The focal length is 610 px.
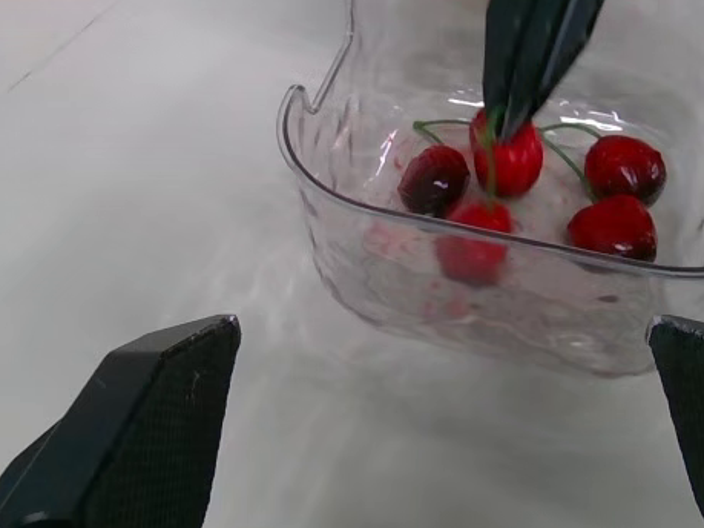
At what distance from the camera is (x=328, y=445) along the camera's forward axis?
0.192 m

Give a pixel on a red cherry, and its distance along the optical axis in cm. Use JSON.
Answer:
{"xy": [516, 160], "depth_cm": 23.5}

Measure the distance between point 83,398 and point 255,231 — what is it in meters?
0.181

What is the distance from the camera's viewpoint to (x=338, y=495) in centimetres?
18.2

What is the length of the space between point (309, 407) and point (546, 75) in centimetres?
12.7

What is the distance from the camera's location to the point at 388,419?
0.642 ft

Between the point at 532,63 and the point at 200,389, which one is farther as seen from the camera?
the point at 532,63

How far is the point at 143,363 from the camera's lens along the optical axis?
7.4 centimetres

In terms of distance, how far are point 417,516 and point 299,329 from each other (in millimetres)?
78

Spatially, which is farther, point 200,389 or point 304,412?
point 304,412

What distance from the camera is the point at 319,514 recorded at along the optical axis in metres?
0.178

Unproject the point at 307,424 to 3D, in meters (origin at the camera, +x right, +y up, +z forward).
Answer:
(-0.015, -0.053, 0.197)

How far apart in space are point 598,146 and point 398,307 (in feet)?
0.353

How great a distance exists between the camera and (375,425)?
19.5 centimetres

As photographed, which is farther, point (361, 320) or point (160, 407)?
point (361, 320)

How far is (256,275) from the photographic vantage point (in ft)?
0.771

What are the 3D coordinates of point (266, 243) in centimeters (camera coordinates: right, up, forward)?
(-3.4, 0.8, 24.3)

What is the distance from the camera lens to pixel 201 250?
24.5 cm
